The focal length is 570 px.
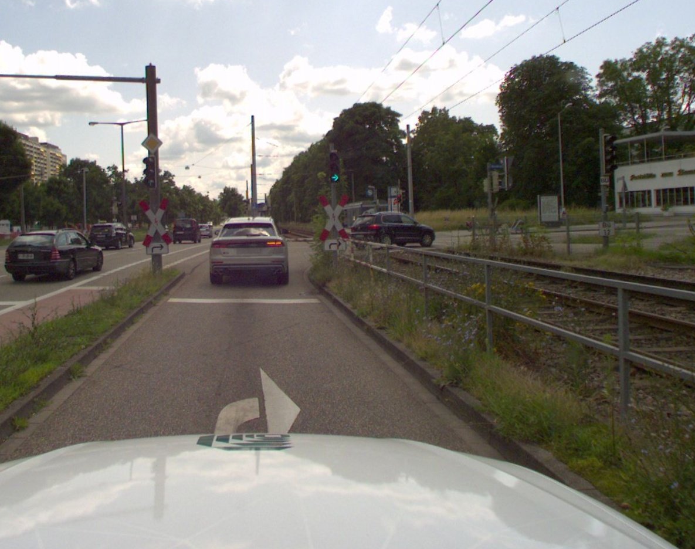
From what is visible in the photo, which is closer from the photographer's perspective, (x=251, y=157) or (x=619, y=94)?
(x=251, y=157)

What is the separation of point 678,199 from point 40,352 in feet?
190

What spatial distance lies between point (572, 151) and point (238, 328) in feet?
196

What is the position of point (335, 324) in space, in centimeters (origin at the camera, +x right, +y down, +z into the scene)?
(-28, 74, 883)

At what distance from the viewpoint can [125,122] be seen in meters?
44.6

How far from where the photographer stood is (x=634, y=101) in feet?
220

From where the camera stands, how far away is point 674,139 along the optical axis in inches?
2320

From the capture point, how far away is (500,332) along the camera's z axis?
6.64m

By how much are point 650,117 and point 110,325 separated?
238 ft

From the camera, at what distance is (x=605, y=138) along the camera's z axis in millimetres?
63673

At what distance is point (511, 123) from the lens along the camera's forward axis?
67.7 m

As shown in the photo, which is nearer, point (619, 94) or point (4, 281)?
point (4, 281)

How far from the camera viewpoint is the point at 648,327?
27.9ft

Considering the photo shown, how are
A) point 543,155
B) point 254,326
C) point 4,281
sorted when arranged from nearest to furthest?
point 254,326 → point 4,281 → point 543,155

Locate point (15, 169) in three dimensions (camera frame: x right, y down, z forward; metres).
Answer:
(-30.94, -9.38, 47.19)

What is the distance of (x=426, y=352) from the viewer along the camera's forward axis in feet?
20.4

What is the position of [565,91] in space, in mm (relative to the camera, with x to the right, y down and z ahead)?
(21578, -18855, 63105)

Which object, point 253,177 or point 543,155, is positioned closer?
point 253,177

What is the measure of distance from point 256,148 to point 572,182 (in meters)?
32.8

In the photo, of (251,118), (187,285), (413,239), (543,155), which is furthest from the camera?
(543,155)

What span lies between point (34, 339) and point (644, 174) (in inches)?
2372

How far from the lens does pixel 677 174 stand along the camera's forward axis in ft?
178

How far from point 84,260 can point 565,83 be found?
58.7 meters
